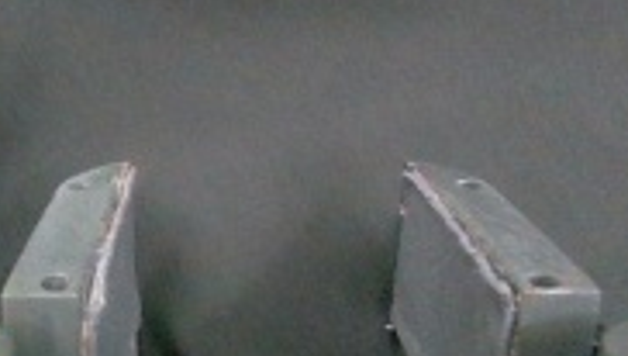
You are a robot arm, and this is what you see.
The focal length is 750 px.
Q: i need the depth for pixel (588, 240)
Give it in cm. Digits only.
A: 15.3
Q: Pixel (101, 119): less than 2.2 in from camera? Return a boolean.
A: false
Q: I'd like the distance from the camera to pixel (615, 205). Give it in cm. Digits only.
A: 16.1
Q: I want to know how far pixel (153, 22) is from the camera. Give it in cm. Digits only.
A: 15.0
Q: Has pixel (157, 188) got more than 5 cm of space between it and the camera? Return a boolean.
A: true
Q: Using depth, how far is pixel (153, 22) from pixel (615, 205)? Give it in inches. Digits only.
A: 3.9
